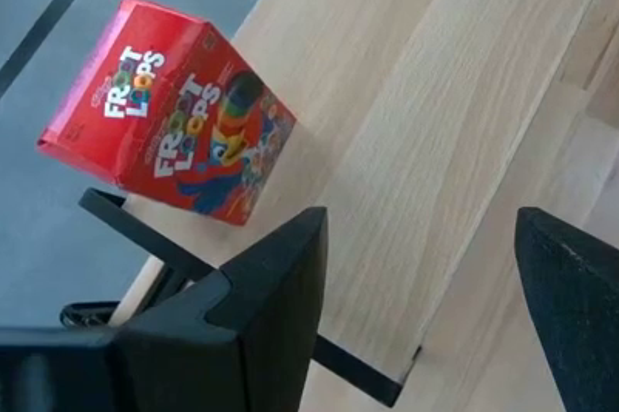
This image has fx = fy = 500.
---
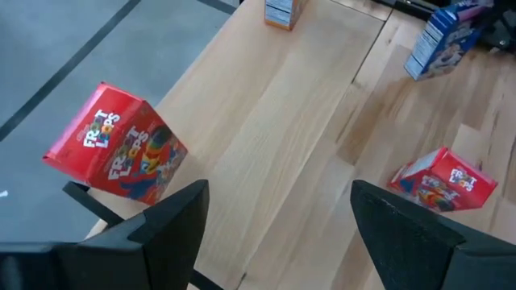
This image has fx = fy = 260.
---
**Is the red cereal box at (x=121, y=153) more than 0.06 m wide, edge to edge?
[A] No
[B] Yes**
B

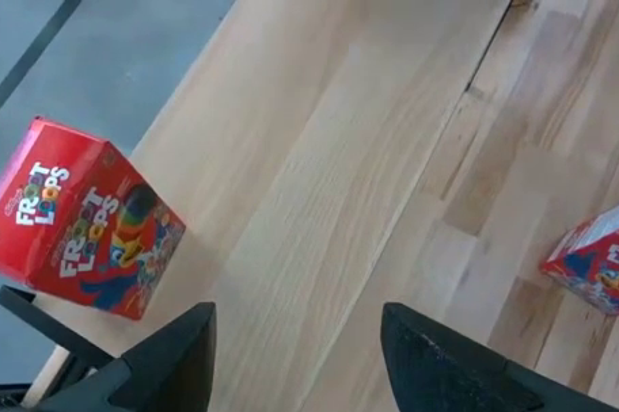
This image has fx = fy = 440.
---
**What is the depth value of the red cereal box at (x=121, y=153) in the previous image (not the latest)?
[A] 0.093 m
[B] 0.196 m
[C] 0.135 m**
B

